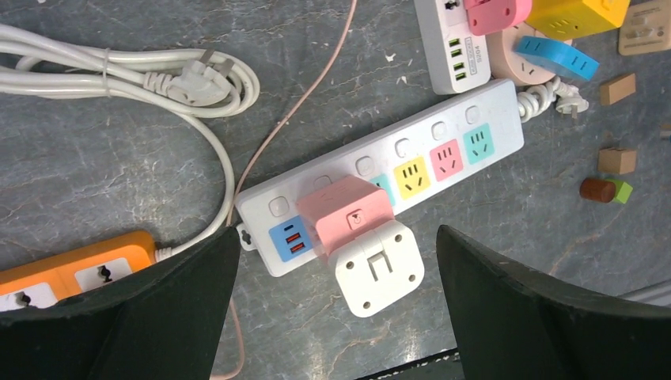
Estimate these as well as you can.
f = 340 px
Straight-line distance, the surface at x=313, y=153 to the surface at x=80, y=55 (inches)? 7.2 in
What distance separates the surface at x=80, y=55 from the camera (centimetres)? 22.1 cm
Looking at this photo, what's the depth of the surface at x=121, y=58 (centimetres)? 23.0 cm
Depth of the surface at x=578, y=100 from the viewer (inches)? 15.6 in
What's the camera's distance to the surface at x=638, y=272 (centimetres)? 57.1 cm
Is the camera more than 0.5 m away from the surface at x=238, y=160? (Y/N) N
